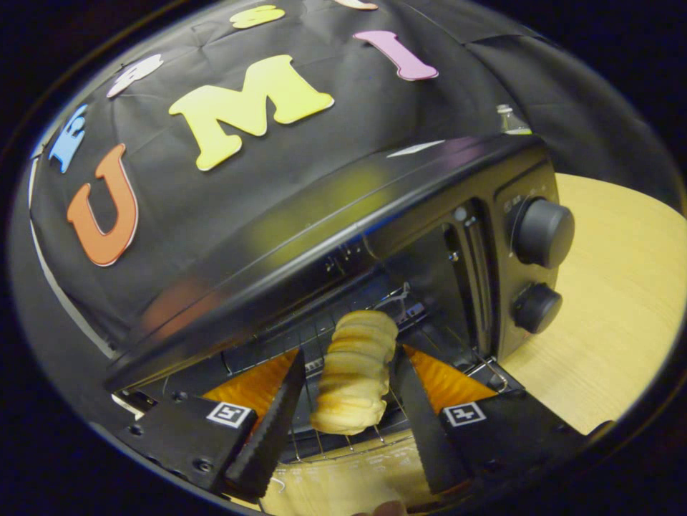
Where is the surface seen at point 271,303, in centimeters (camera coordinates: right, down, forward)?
(-2.2, 1.5, 6.7)

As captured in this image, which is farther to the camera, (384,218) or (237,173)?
(237,173)

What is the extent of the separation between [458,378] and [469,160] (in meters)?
0.11

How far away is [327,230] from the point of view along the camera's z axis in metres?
0.07

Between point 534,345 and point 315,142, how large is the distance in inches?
20.09

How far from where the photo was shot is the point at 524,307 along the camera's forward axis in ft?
0.37

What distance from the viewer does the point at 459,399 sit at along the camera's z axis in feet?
0.23

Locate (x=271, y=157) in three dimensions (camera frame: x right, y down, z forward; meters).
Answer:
(-0.145, -0.232, 0.415)

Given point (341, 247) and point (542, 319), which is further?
point (542, 319)

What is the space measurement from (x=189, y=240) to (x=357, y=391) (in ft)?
1.53

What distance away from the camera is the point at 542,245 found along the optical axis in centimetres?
7.6

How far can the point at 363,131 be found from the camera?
432 mm

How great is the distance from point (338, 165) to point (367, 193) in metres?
0.39

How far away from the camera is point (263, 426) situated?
2.35 inches

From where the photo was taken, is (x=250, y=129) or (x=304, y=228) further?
(x=250, y=129)

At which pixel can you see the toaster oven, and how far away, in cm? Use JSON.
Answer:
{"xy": [318, 236], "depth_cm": 7.4}

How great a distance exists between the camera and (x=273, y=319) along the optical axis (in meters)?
0.07

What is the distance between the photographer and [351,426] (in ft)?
0.27

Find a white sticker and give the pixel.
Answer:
[416, 148]

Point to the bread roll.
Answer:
[353, 373]
